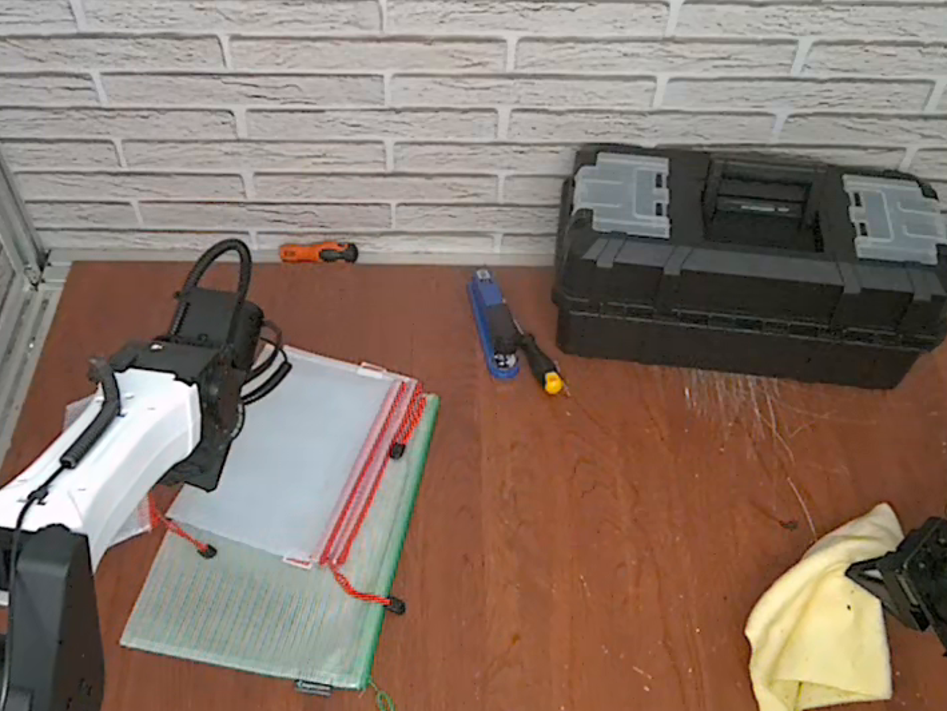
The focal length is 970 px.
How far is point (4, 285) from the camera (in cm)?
122.1
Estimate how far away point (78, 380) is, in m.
1.119
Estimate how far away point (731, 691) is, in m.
0.889
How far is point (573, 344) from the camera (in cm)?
111.9
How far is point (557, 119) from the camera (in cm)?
111.6
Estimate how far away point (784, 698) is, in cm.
86.3
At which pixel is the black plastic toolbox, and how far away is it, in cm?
(675, 261), 100.0 cm
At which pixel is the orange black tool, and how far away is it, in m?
(290, 253), 1.242 m
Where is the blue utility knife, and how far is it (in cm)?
(502, 337), 108.6 cm
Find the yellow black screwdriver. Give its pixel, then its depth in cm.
(550, 378), 108.7 cm
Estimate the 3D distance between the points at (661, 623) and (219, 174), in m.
0.717
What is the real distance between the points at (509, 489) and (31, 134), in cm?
68.7
